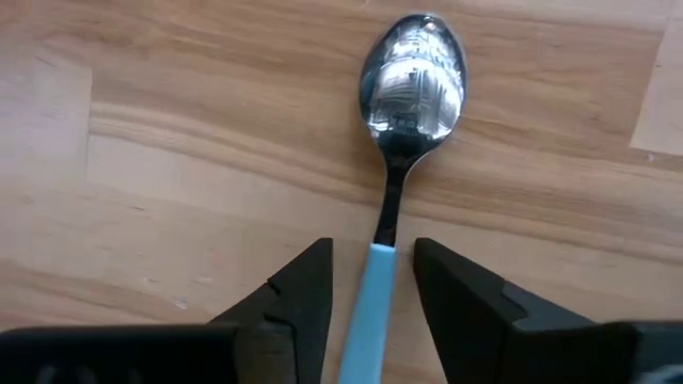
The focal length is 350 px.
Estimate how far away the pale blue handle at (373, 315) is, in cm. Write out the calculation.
Physical size ≈ 1.1 cm
Endpoints: (354, 313), (389, 317)
Apparent size = √((389 − 354)² + (317 − 313)²) = 35 px
Depth = focal length × physical size ÷ apparent size = 350 × 1.1 ÷ 35 = 11.0 cm
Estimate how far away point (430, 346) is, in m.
0.114
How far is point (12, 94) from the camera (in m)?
0.116
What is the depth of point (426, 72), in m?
0.095
